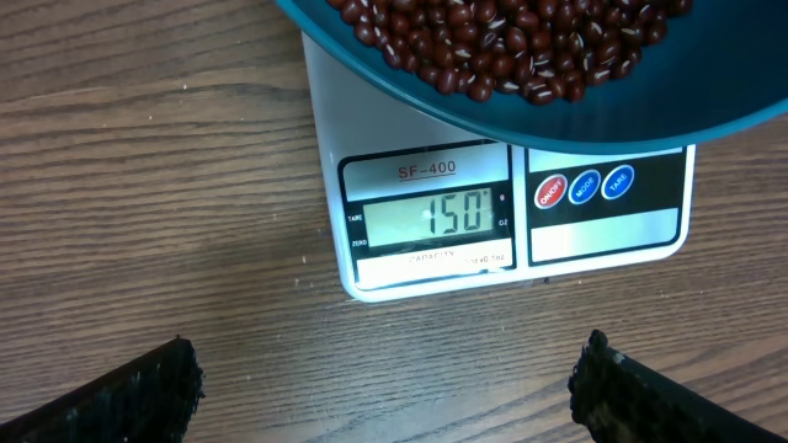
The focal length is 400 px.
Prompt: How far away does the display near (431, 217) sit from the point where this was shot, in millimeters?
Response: Around 162 millimeters.

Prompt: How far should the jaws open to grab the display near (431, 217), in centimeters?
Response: I'd estimate 2 centimeters.

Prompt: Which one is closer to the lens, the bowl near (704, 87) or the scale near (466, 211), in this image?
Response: The bowl is closer to the camera.

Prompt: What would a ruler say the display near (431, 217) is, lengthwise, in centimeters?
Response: Approximately 5 centimeters.

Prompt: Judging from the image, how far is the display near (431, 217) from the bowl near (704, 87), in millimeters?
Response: Just about 94 millimeters.

